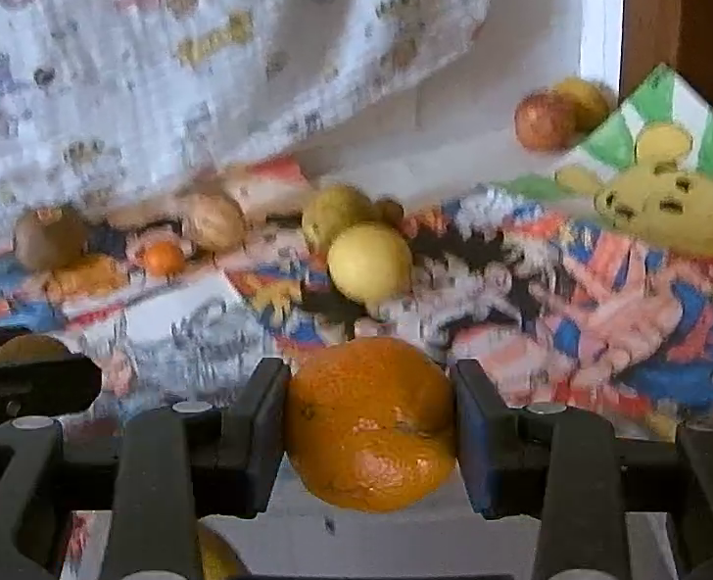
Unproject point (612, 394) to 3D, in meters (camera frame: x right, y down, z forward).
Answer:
(0.157, 0.067, 0.433)

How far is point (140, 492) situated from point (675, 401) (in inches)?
15.93

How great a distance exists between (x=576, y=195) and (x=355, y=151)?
0.734ft

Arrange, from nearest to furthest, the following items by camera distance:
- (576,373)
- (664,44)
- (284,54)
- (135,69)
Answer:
(576,373)
(135,69)
(284,54)
(664,44)

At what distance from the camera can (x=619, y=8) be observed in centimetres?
71.4

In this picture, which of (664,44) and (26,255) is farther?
(664,44)

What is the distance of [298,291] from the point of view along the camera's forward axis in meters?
0.555

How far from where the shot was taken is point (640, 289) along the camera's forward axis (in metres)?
0.492

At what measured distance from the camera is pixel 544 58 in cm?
77.4

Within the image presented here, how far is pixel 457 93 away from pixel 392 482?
26.68 inches

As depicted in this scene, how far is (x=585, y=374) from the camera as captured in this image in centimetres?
45.4

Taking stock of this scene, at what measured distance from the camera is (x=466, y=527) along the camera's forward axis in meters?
0.362

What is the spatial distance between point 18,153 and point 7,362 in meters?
0.419

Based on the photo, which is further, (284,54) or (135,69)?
(284,54)

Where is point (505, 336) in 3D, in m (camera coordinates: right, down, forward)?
(0.102, 0.033, 0.496)

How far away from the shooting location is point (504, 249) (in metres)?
0.587

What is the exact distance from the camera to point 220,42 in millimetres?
577
